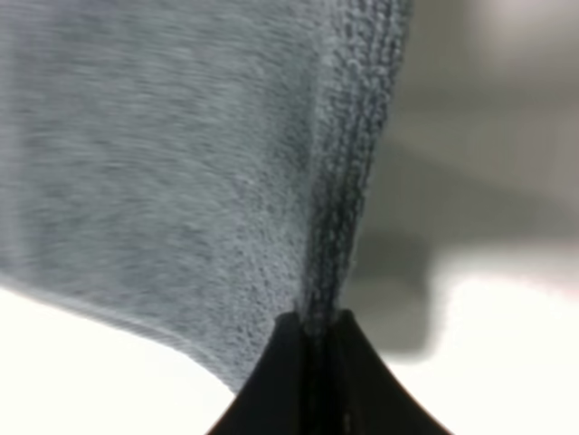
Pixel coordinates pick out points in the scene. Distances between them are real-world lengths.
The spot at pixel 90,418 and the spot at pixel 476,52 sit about 20 cm from each other.
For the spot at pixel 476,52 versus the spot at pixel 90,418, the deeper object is the spot at pixel 90,418.
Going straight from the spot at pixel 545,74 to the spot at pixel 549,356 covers 7 cm.
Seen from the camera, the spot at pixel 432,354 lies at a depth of 16 cm.
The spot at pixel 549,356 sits 14 cm from the camera.
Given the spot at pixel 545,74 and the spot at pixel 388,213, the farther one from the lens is the spot at pixel 388,213.
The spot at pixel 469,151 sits 14 cm from the camera.
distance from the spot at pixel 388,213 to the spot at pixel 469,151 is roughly 3 cm
